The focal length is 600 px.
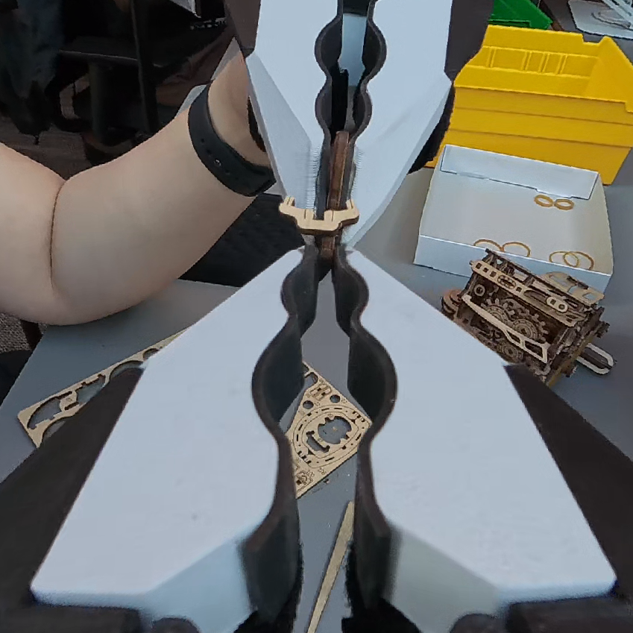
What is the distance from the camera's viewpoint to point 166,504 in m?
0.07

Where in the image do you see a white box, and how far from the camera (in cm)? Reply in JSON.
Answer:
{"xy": [510, 230], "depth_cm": 59.9}

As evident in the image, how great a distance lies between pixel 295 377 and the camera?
10.8 centimetres

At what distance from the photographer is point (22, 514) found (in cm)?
7.4

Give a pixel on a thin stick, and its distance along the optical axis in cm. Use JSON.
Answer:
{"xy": [328, 587], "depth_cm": 33.5}

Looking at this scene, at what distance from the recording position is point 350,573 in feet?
1.12

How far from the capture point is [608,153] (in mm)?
644

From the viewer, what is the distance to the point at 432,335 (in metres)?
0.10

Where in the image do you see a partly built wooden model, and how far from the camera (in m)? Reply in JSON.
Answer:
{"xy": [526, 316], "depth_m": 0.414}

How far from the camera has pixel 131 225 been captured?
39.5 cm

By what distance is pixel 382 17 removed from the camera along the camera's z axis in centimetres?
18.7

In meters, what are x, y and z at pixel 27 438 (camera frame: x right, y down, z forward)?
(-0.188, 0.079, 0.400)

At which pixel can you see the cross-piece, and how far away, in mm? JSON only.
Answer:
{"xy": [314, 214], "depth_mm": 157}
